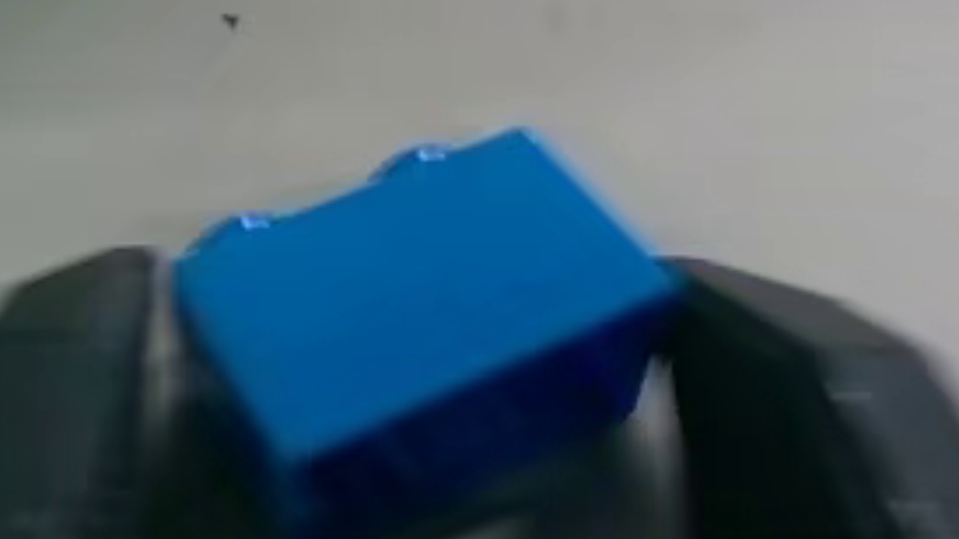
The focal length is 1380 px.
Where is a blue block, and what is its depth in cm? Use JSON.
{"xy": [418, 316], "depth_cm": 10.1}
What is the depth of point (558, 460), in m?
0.104
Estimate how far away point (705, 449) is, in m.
0.100
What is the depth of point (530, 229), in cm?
10.5
